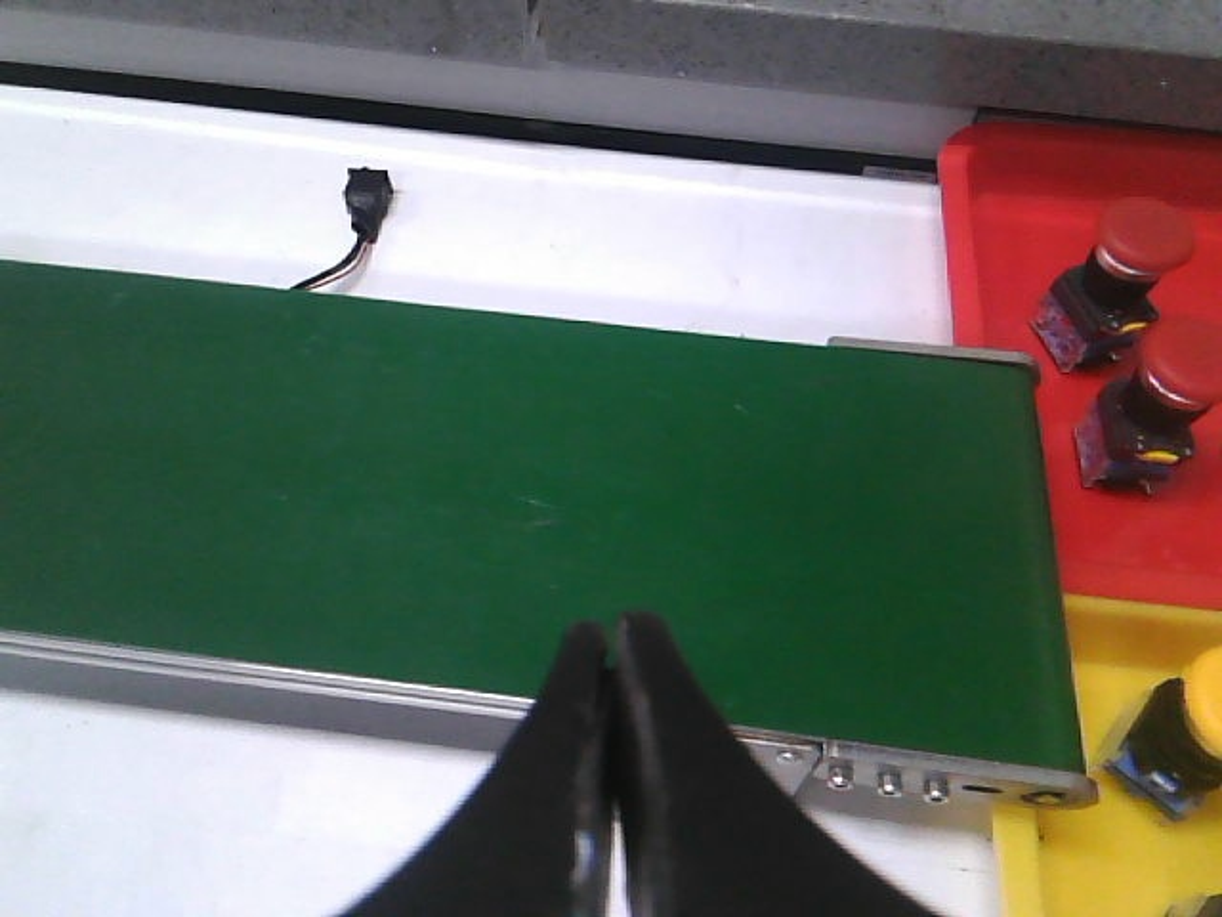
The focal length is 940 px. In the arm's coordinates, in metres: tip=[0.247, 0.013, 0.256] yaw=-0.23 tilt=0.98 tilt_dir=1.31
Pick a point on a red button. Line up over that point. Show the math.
Red button: at (1148, 237)
Going straight down, the gripper lands: below the image
Gap right in the image ≈ 0.216 m
Gap up in the image ≈ 0.237 m
Image right, in the arm's axes = (cos(yaw), sin(yaw)) = (cos(-0.23), sin(-0.23)) = (0.974, -0.228)
Image up, in the arm's axes = (-sin(yaw), cos(yaw)) = (0.228, 0.974)
Move = gap right × image right + gap up × image up = 0.216 × (0.974, -0.228) + 0.237 × (0.228, 0.974) = (0.264, 0.182) m
Target = tip + move = (0.247, 0.013) + (0.264, 0.182) = (0.511, 0.195) m
Distance to move = √(0.264² + 0.182²) = 0.321 m
Lined up to begin with (within 0.02 m)? 0.321 ≥ 0.02, so no
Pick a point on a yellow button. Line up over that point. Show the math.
Yellow button: at (1203, 677)
Going straight down, the gripper lands: below the image
Gap right in the image ≈ 0.180 m
Gap up in the image ≈ 0.064 m
Image right, in the arm's axes = (cos(yaw), sin(yaw)) = (cos(-0.23), sin(-0.23)) = (0.974, -0.228)
Image up, in the arm's axes = (-sin(yaw), cos(yaw)) = (0.228, 0.974)
Move = gap right × image right + gap up × image up = 0.180 × (0.974, -0.228) + 0.064 × (0.228, 0.974) = (0.190, 0.021) m
Target = tip + move = (0.247, 0.013) + (0.190, 0.021) = (0.437, 0.034) m
Distance to move = √(0.190² + 0.021²) = 0.191 m
Lined up to begin with (within 0.02 m)? 0.191 ≥ 0.02, so no
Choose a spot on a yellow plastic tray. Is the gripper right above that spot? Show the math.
Yellow plastic tray: at (1114, 858)
Going straight down, the gripper lands: below the image
Gap right in the image ≈ 0.175 m
Gap up in the image ≈ 0.028 m
Image right, in the arm's axes = (cos(yaw), sin(yaw)) = (cos(-0.23), sin(-0.23)) = (0.974, -0.228)
Image up, in the arm's axes = (-sin(yaw), cos(yaw)) = (0.228, 0.974)
Move = gap right × image right + gap up × image up = 0.175 × (0.974, -0.228) + 0.028 × (0.228, 0.974) = (0.177, -0.013) m
Target = tip + move = (0.247, 0.013) + (0.177, -0.013) = (0.424, 0.000) m
Distance to move = √(0.177² + (-0.013)²) = 0.177 m
Lined up (within 0.02 m)? 0.177 ≥ 0.02, so no
